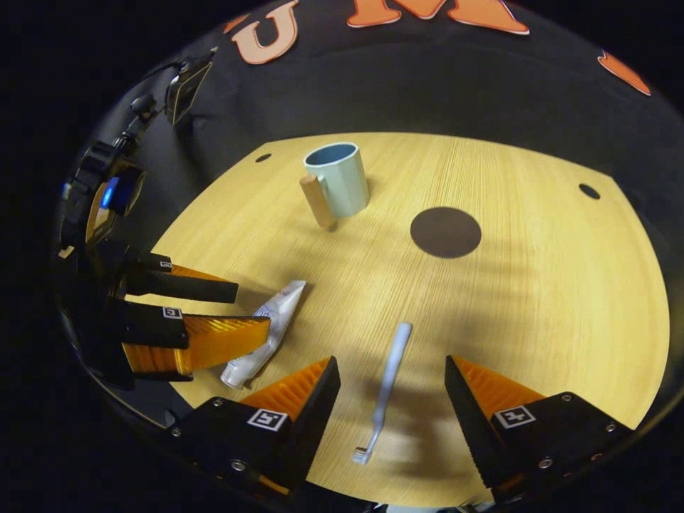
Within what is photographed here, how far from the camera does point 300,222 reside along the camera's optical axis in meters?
0.323

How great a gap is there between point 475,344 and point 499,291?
65 mm

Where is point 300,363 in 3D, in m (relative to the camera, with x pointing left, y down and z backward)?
(0.043, 0.112, -0.198)

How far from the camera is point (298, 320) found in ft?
0.748

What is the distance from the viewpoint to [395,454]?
120mm

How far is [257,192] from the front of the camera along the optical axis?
1.393 feet

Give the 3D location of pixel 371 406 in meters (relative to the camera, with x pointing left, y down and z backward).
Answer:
(-0.019, 0.139, -0.155)

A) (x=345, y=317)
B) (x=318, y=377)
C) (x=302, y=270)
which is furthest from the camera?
(x=302, y=270)

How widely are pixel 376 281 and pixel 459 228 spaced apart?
11.9 cm

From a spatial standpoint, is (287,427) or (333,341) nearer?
(287,427)

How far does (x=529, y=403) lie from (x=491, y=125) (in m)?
0.500

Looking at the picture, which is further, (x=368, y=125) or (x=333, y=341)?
(x=368, y=125)

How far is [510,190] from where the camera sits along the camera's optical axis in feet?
0.854

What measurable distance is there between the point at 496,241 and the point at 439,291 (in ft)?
0.320

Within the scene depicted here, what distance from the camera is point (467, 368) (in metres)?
0.105

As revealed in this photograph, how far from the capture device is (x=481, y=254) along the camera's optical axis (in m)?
0.215

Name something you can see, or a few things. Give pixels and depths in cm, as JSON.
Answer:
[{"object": "toothbrush", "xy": [385, 382], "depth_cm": 16.3}]

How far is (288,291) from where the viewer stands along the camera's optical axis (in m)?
0.226
